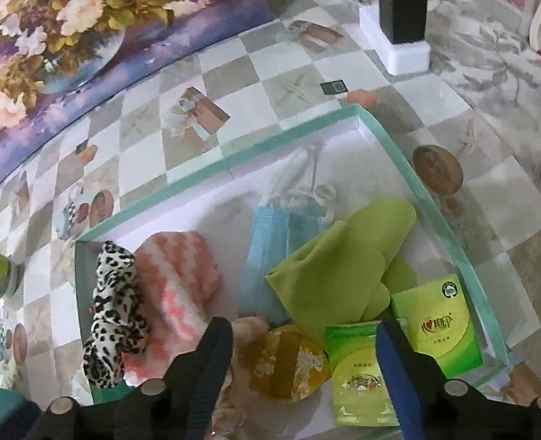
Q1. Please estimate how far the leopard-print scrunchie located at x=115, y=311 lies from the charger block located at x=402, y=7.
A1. 33.9 cm

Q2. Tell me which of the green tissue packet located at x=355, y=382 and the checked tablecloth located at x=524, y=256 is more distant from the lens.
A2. the checked tablecloth

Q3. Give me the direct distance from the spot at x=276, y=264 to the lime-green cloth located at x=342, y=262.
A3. 4.4 cm

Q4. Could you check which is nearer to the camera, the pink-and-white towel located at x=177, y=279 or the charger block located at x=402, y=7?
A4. the pink-and-white towel

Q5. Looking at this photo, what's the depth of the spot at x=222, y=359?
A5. 10.0 cm

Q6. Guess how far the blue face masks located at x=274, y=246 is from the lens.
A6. 21.9 cm

